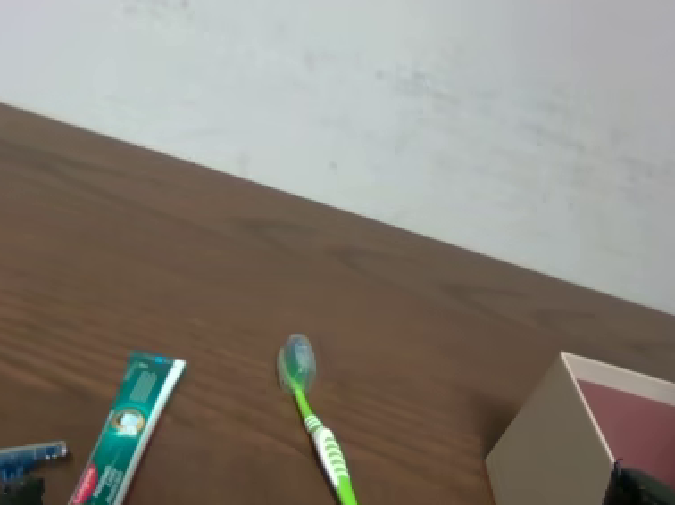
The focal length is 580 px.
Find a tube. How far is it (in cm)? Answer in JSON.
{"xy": [152, 377], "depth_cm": 32.4}
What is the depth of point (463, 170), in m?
0.59
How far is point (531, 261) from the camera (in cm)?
64.4
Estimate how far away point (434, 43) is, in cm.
53.1
